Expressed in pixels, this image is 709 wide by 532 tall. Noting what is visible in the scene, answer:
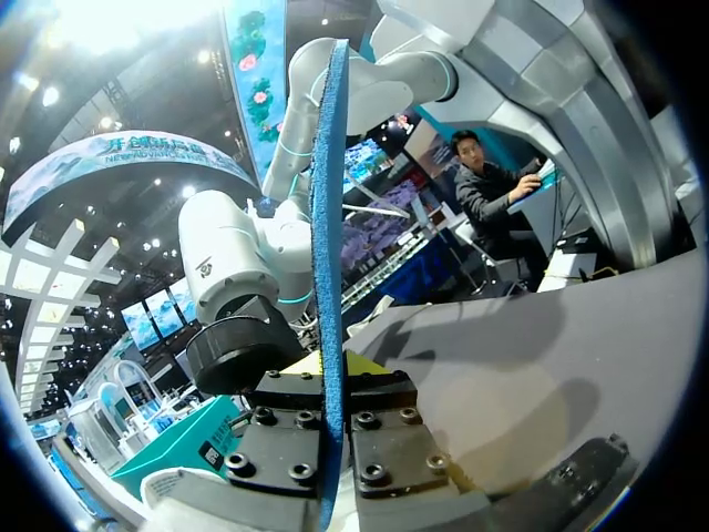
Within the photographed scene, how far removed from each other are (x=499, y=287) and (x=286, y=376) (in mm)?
2209

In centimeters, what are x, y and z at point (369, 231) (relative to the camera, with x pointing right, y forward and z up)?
(25.5, 261.3, 38.3)

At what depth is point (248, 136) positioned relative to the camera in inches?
162.65

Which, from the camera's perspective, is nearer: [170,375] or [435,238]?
[435,238]

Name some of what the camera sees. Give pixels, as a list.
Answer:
- insole (329, 188)

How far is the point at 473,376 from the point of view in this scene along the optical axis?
24.1 cm

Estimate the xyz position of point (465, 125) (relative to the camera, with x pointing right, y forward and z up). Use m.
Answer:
(0.269, 0.411, 0.314)

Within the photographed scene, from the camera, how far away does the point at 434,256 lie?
2.563 metres

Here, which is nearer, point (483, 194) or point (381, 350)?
point (381, 350)

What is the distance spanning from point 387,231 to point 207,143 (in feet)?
13.802

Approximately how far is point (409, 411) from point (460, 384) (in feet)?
0.789

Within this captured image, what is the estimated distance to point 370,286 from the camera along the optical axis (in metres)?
2.445

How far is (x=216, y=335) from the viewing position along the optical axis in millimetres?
125

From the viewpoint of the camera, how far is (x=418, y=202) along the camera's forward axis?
229.9 cm

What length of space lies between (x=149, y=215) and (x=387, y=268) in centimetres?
500.2

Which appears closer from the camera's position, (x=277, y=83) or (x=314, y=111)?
(x=314, y=111)

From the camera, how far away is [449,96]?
0.379m

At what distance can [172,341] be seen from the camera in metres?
4.546
